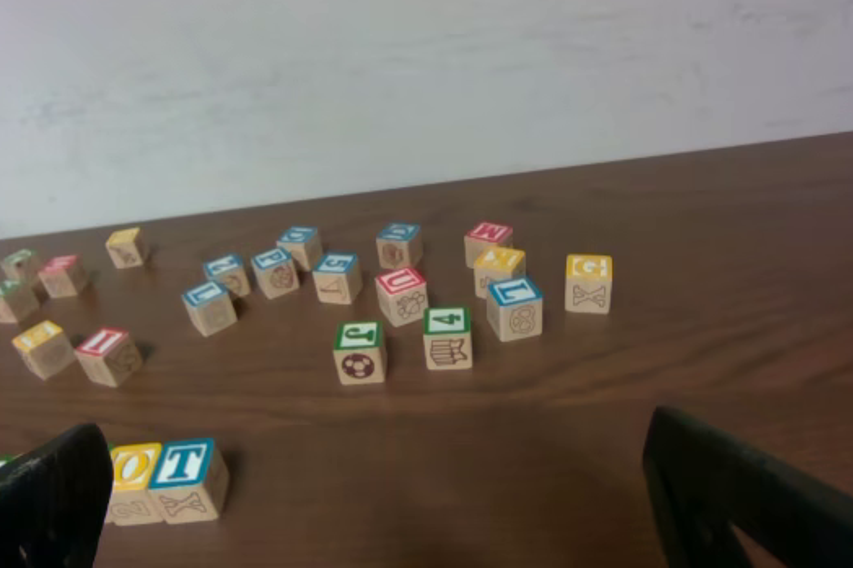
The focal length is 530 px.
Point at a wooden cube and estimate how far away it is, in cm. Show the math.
Pixel: (360, 353)
Endpoints: (360, 323), (360, 383)
Size in the image = 383 - 323 = 60 px
Real size ~ 4.0 cm
Depth = focal length * real size / size in the image = 530 * 4.0 / 60 = 35.3 cm
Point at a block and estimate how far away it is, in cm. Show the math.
Pixel: (191, 476)
Endpoints: (188, 441), (188, 521)
Size in the image = 521 - 441 = 80 px
Real size ~ 4.1 cm
Depth = focal length * real size / size in the image = 530 * 4.1 / 80 = 27.2 cm
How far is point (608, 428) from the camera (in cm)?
29.1
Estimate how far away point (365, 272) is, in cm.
47.1
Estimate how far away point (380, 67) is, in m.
0.547
